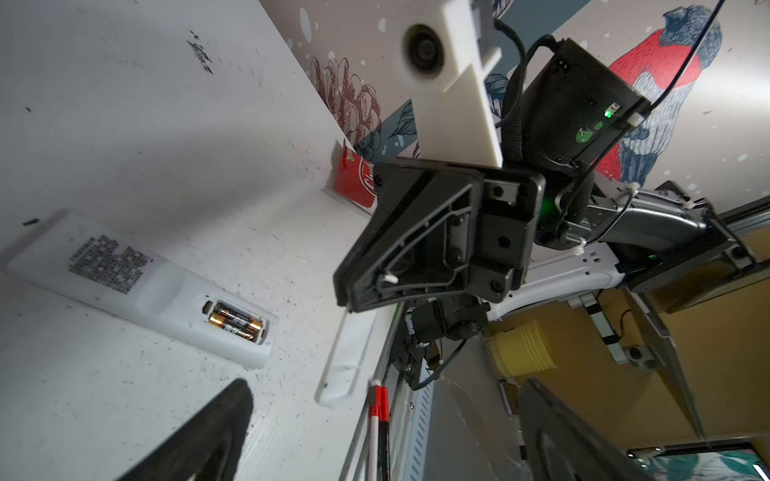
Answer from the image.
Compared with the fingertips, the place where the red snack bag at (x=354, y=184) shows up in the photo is higher.
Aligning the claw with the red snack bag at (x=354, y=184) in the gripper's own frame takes 1.9 in to the left and 2.4 in down.
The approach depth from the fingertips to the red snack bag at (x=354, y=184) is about 16.9 in.
